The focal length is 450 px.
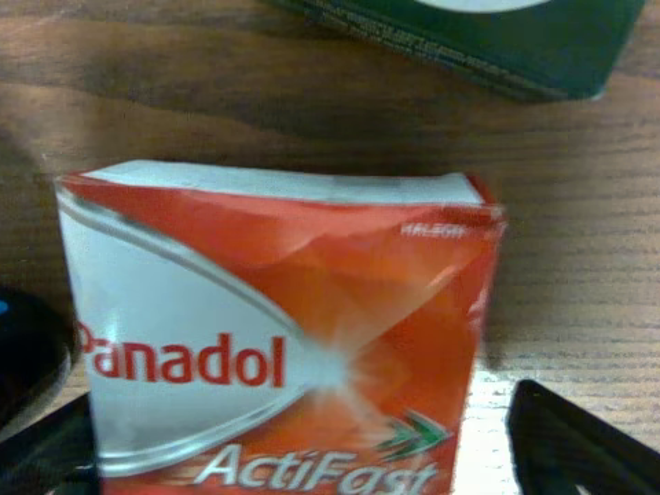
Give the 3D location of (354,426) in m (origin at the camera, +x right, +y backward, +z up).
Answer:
(0.004, -0.071, -0.028)

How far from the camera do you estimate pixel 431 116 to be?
0.305 feet

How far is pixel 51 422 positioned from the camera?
72 mm

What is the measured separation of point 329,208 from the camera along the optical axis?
66 millimetres

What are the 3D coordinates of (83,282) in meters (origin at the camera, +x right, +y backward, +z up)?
(-0.037, -0.065, -0.005)

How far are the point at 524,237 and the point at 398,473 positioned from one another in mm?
56

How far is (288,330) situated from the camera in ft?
0.219

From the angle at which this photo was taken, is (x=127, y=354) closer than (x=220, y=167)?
Yes

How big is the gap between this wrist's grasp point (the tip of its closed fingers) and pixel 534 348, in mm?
55

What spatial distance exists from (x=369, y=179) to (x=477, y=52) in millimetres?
34

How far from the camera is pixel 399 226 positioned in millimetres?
66

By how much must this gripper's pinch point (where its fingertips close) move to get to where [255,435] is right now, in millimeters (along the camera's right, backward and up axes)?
(-6, 25, 4)

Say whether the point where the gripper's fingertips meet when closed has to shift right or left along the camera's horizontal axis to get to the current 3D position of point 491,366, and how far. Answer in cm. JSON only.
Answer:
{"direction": "right", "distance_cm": 4.4}

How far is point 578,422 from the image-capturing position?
0.075 metres

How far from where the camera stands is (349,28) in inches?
3.30

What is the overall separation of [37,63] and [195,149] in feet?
0.128

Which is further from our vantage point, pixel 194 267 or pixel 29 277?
pixel 29 277

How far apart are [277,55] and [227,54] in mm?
10

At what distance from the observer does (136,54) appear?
92 millimetres

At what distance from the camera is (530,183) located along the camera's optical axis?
9.6 centimetres

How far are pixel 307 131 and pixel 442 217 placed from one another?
4.1 centimetres

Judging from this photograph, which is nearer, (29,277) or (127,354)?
(127,354)

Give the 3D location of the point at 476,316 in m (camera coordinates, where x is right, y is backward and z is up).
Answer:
(0.022, -0.067, -0.010)

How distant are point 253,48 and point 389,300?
60 mm
